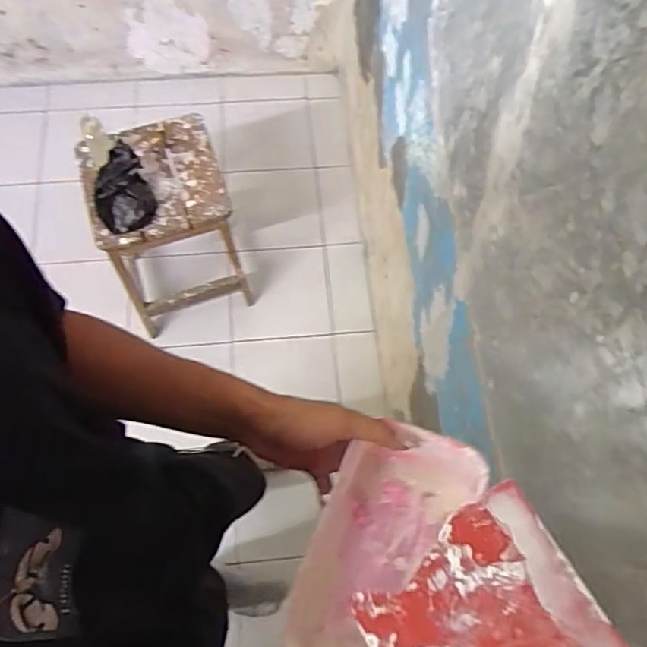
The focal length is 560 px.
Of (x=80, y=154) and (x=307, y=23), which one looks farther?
(x=307, y=23)

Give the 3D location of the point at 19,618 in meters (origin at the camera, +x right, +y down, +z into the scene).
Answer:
(-0.152, 0.147, 0.282)

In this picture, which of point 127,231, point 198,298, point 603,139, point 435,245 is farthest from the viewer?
point 198,298

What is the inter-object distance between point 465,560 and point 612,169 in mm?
329

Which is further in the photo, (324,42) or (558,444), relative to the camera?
(324,42)

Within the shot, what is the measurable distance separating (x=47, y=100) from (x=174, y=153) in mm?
1045

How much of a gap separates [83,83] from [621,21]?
2.035m

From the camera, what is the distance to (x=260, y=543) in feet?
4.791

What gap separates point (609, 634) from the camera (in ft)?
0.885

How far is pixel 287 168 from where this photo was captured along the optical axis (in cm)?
191.2

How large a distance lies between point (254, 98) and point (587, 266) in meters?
1.791

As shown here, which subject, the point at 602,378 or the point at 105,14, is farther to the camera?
the point at 105,14

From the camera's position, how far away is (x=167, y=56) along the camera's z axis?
196.8 cm

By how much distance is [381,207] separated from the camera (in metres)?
1.650

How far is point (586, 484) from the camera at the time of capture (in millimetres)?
530

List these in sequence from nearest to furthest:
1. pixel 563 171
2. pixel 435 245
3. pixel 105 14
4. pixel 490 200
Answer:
pixel 563 171, pixel 490 200, pixel 435 245, pixel 105 14

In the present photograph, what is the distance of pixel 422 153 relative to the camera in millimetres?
1001

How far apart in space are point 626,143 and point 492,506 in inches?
11.86

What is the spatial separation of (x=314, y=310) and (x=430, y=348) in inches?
28.74

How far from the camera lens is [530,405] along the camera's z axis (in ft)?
2.122

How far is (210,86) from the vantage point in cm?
203.6

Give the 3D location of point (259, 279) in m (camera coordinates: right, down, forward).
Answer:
(-0.201, -0.137, 1.770)

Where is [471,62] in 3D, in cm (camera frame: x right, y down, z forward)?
(19.3, -34.1, 73.8)
